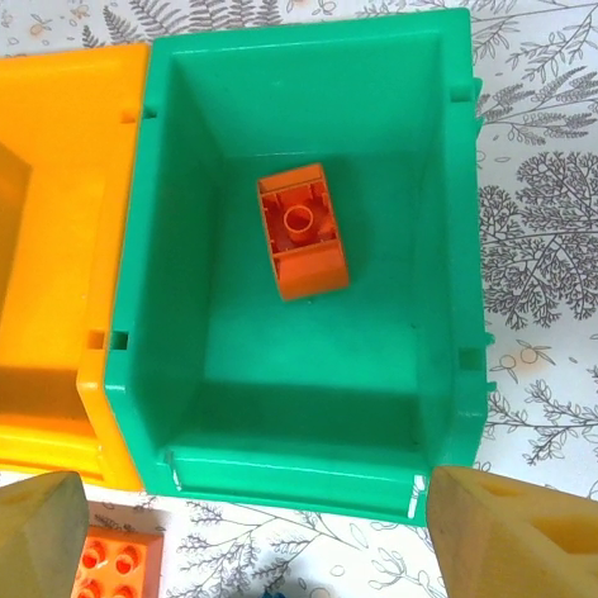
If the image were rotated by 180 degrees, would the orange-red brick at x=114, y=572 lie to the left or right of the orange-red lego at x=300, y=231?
right

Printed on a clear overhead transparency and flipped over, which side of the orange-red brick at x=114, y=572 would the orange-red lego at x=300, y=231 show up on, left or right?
left

